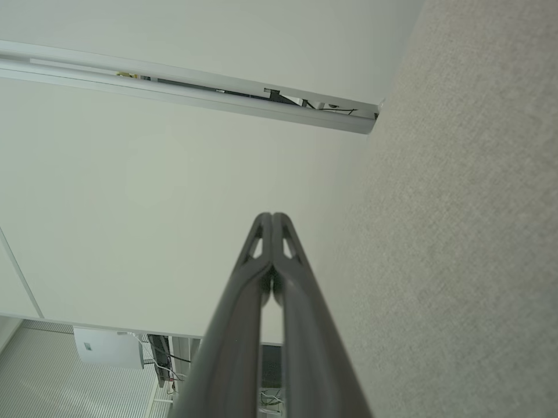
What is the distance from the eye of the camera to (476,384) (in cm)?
15.6

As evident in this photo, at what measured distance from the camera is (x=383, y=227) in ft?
0.933

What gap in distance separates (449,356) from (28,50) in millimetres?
894

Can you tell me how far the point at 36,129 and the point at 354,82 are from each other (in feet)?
2.567

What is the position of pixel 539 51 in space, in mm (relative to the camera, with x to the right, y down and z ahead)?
(137, -83, 143)

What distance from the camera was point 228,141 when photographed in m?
0.704

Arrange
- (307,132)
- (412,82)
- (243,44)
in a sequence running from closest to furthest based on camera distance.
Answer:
(412,82) → (243,44) → (307,132)

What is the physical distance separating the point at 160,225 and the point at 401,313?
2.543 feet

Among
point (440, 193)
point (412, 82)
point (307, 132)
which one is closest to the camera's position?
point (440, 193)

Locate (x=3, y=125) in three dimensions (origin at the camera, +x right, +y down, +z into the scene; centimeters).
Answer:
(-70.1, -21.4, 68.9)

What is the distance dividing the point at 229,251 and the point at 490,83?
32.35 inches

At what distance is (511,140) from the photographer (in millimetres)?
154

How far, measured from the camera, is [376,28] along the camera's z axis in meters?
0.559

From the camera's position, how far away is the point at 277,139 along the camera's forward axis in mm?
700

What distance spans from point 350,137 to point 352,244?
405mm

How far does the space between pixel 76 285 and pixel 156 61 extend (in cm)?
87.5

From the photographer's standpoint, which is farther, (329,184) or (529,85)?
(329,184)

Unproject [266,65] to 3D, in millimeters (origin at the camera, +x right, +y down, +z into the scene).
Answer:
(-27, -307, 606)

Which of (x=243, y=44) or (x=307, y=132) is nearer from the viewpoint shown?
(x=243, y=44)

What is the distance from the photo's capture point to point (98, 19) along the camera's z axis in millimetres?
563

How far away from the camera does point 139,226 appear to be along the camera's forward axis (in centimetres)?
86.2

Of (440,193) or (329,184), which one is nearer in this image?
(440,193)

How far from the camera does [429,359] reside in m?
0.194
